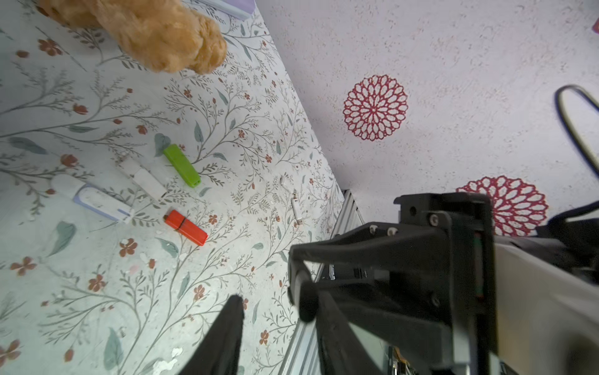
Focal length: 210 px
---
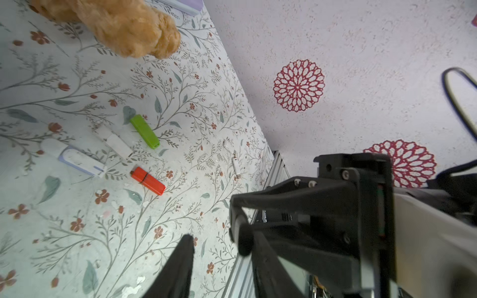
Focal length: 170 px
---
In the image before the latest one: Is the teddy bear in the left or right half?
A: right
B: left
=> B
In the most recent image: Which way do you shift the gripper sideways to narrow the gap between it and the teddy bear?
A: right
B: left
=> B
